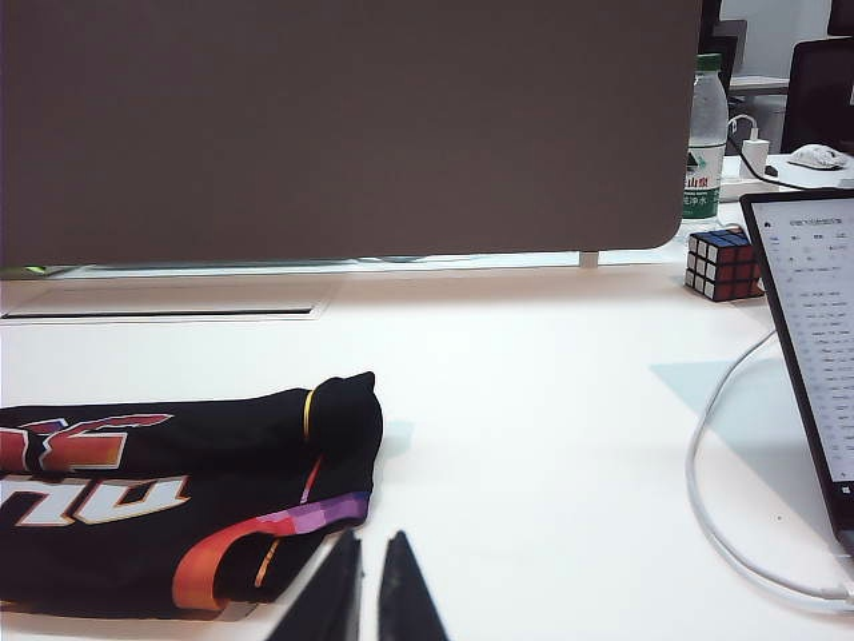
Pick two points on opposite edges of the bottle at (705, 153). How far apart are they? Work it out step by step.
Physical size ≈ 19.4 cm
Edges: (700, 219), (715, 53)
Size in pixels = √((715 − 700)² + (219 − 53)²) = 167 px
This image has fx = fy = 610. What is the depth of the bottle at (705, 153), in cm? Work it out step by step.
Distance = focal length × physical size ÷ size in pixels = 610 × 19.4 ÷ 167 = 70.9 cm
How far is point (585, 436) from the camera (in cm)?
42.0
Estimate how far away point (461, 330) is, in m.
0.591
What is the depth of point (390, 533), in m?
0.346
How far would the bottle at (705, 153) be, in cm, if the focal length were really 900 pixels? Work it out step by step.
Distance = focal length × physical size ÷ size in pixels = 900 × 19.4 ÷ 167 = 104.6 cm
